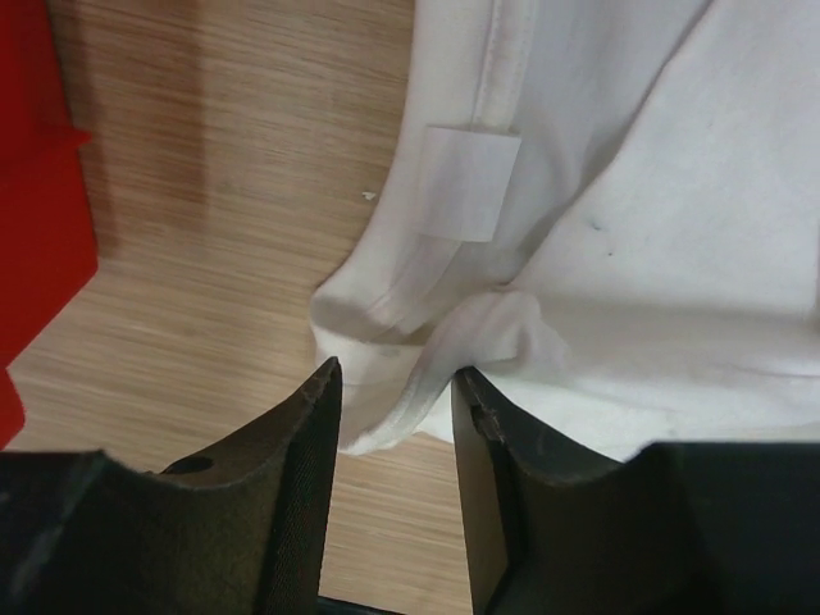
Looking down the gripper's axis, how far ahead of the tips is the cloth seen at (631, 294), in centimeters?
2.2 centimeters

